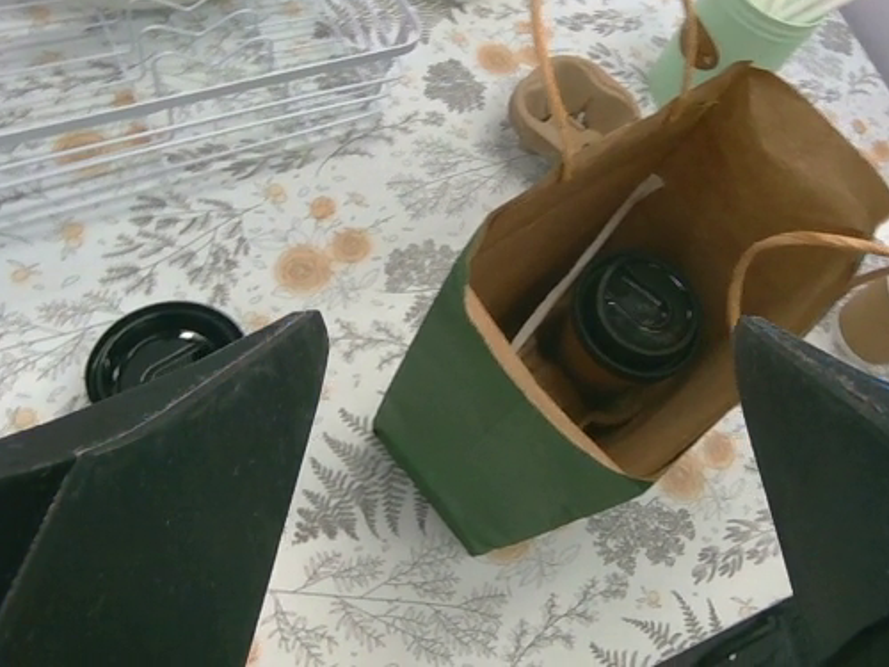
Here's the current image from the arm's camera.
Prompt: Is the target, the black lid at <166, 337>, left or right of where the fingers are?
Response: left

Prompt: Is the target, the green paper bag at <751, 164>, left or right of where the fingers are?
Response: right

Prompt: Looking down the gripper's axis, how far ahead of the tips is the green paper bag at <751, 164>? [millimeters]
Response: 207 millimeters

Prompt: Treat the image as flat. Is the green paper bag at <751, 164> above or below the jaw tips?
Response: above

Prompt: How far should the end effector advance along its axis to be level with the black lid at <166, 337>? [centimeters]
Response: 15.3 centimeters

